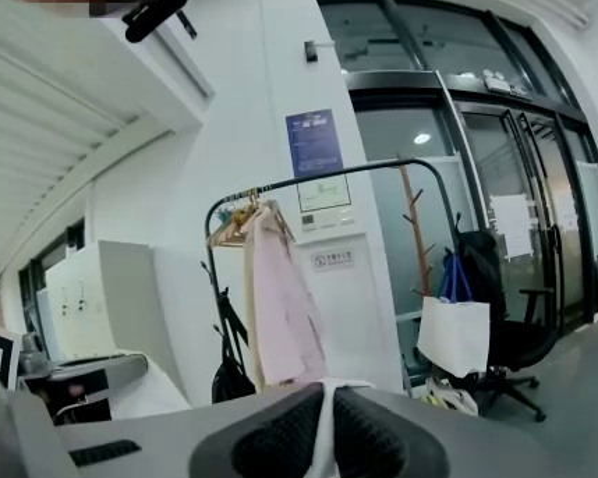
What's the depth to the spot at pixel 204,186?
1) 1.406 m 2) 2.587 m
1)
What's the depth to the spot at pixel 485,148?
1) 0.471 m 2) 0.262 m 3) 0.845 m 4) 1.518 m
4)
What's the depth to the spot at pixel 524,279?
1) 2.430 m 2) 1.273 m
2)
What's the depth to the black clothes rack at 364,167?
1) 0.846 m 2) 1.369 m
1)
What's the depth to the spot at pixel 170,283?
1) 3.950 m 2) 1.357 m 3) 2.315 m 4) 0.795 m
2)
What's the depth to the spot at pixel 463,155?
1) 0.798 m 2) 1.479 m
2)
